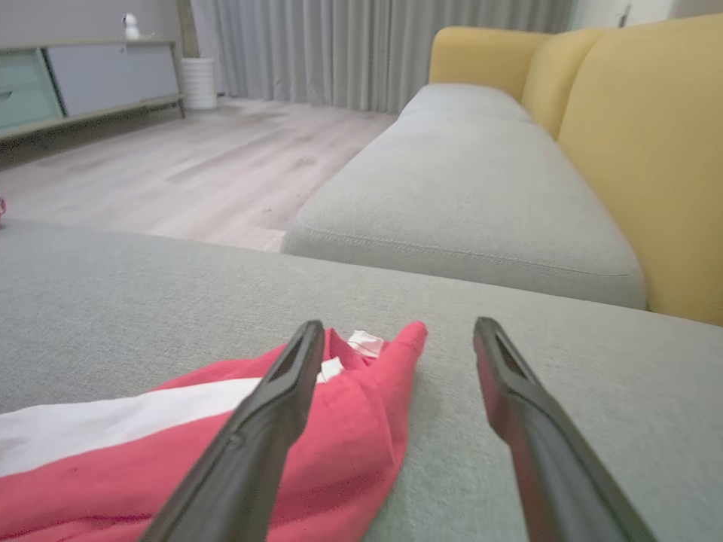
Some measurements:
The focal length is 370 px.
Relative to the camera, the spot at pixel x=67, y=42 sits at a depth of 197 cm.
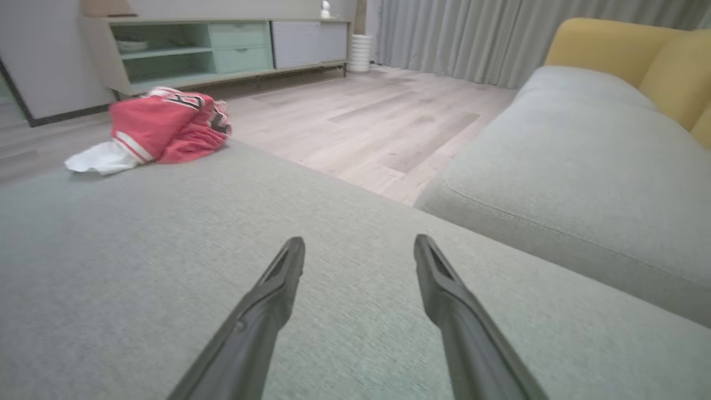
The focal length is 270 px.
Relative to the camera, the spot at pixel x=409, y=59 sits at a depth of 339 cm.
